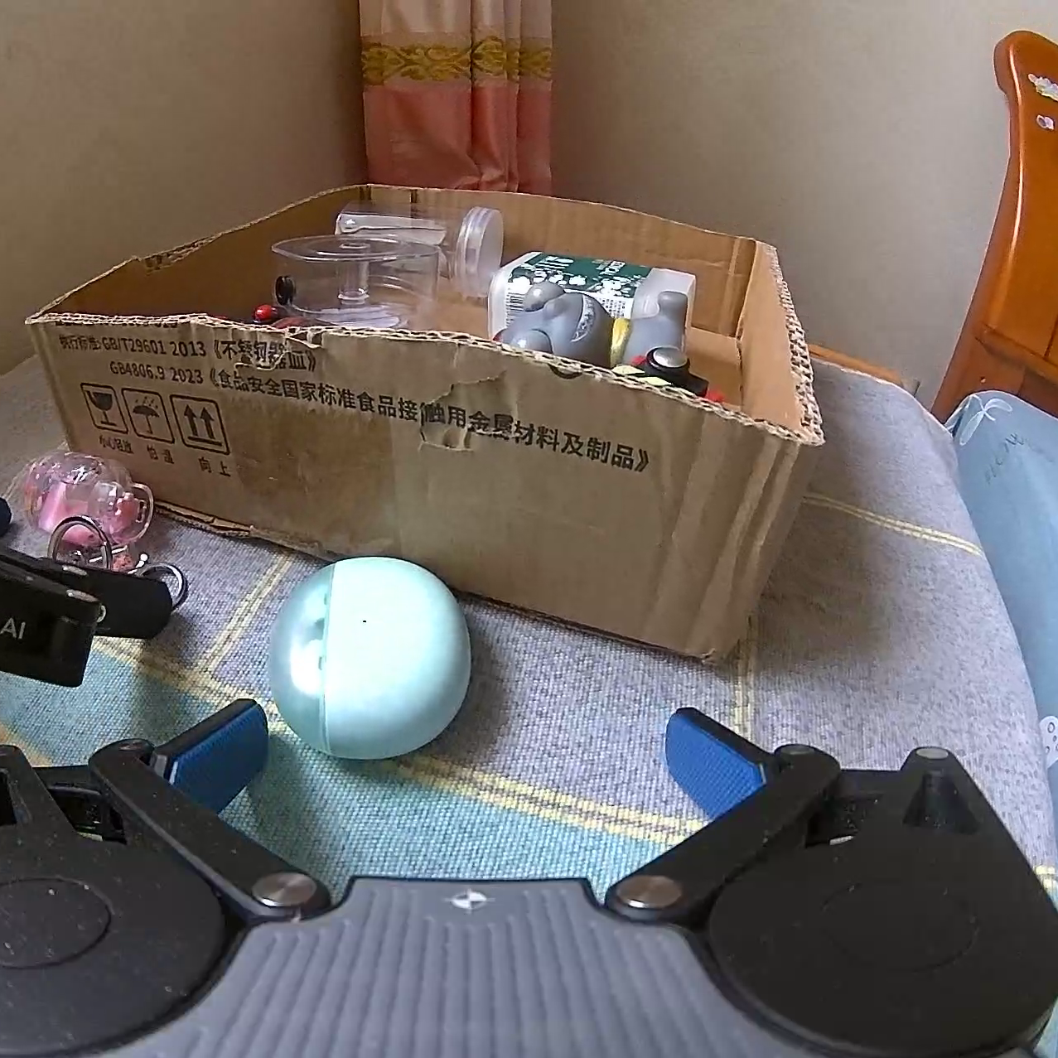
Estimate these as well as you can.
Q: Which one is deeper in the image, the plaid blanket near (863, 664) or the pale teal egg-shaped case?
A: the plaid blanket
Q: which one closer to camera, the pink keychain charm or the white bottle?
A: the pink keychain charm
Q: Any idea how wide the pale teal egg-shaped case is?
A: 0.050 m
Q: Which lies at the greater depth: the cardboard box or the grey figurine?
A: the grey figurine
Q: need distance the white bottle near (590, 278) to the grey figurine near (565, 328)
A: 0.060 m
